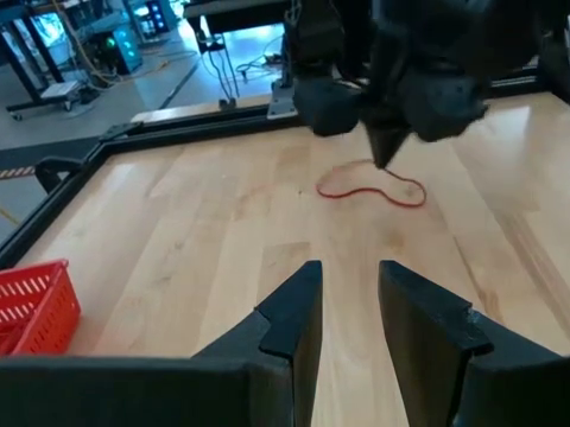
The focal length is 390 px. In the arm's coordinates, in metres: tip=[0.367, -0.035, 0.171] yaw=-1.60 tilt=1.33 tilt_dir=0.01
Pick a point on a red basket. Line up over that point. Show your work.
Red basket: pixel (17, 303)
Where the gripper would land: below the picture
Offset right in the picture ≈ -0.310 m
Offset up in the picture ≈ 0.165 m
Picture right, in the arm's axes = (cos(yaw), sin(yaw)) = (cos(-1.60), sin(-1.60)) = (-0.029, -1.000)
Picture up, in the arm's axes = (-sin(yaw), cos(yaw)) = (1.000, -0.029)
Move = offset right × picture right + offset up × picture up = -0.310 × (-0.029, -1.000) + 0.165 × (1.000, -0.029) = (0.174, 0.305) m
New position = tip + move = (0.367, -0.035) + (0.174, 0.305) = (0.541, 0.270) m
Length of the move = √(0.174² + 0.305²) = 0.351 m
Already lined up (within 0.02 m)? 0.351 ≥ 0.02, so no
